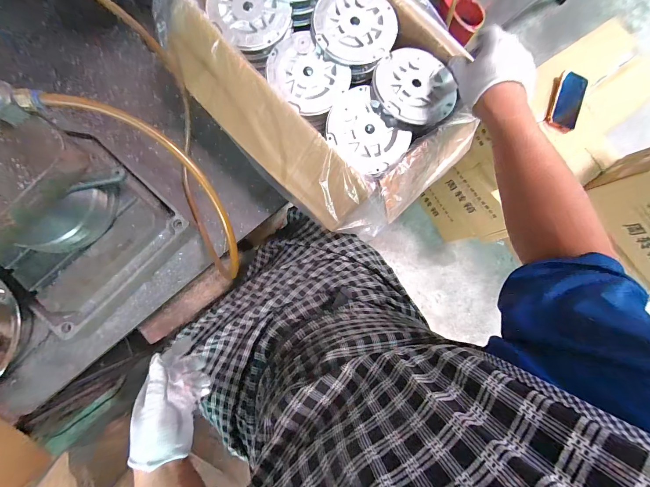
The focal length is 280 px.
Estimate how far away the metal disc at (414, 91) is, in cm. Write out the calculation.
Edge pixels: (372, 87), (456, 87)
Real size across the line of sight ≈ 13.6 cm
Size in pixels = 456 - 372 = 84 px
Distance from the camera = focal length × real size / size in pixels = 280 × 13.6 / 84 = 45.3 cm
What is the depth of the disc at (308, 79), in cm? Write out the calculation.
Edge pixels: (274, 46), (335, 101)
Real size across the line of sight ≈ 13.2 cm
Size in pixels = √((335 - 274)² + (101 - 46)²) = 82 px
Distance from the camera = focal length × real size / size in pixels = 280 × 13.2 / 82 = 45.1 cm
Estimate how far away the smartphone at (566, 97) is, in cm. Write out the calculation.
Edge pixels: (575, 73), (558, 129)
Real size across the line of sight ≈ 15.4 cm
Size in pixels = √((575 - 558)² + (129 - 73)²) = 59 px
Distance from the camera = focal length × real size / size in pixels = 280 × 15.4 / 59 = 73.1 cm
